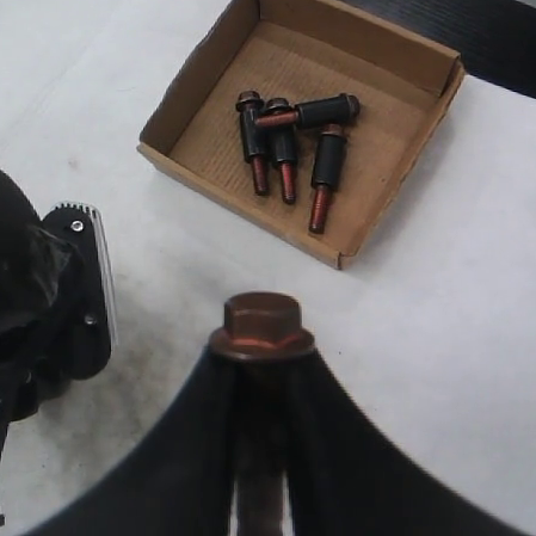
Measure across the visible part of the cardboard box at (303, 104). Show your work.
Physical size ≈ 16.0 cm
Edge pixels: (241, 215), (357, 9)
Apparent size = √((357 - 241)² + (215 - 9)²) = 236 px
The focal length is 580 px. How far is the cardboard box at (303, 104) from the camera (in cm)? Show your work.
Depth = focal length × physical size / apparent size = 580 × 16.0 / 236 = 39.3 cm
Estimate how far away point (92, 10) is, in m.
0.464
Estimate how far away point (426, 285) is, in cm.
37.1
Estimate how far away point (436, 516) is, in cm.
6.3
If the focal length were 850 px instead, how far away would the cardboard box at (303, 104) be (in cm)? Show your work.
Depth = focal length × physical size / apparent size = 850 × 16.0 / 236 = 57.6 cm
